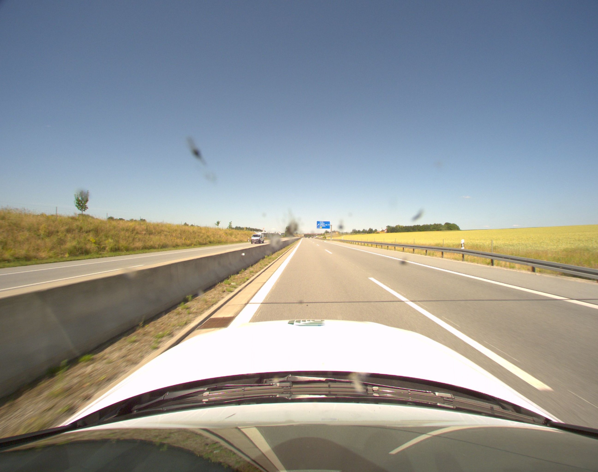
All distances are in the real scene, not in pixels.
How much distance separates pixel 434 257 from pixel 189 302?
1559 cm

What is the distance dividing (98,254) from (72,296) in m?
19.1

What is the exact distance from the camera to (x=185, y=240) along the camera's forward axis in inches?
1415

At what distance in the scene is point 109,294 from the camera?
3.41 meters

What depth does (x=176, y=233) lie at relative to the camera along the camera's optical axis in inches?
1419

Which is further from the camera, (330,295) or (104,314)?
(330,295)

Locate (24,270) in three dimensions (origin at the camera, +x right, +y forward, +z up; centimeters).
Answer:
(-1233, 989, -158)

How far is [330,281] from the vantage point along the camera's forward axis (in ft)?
24.7

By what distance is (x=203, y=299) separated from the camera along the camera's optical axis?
532 cm

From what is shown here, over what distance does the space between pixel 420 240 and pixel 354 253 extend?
4245 cm

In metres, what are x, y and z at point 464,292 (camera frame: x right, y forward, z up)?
(4.29, 5.94, -1.51)

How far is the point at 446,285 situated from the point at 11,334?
8.43 m

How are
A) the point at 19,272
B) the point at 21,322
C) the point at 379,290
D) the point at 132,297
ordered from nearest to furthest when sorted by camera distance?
1. the point at 21,322
2. the point at 132,297
3. the point at 379,290
4. the point at 19,272

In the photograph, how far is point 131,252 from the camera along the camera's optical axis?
23.0m

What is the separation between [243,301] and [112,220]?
35780mm

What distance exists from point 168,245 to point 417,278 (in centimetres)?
3192

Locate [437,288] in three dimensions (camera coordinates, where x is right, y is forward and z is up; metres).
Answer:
(3.78, 6.32, -1.50)

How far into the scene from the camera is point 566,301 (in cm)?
492

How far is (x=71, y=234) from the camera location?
65.4ft

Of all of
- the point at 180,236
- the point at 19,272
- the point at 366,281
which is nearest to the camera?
the point at 366,281

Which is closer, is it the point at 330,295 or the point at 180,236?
the point at 330,295

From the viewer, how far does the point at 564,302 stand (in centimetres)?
488

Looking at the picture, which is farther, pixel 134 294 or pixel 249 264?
pixel 249 264
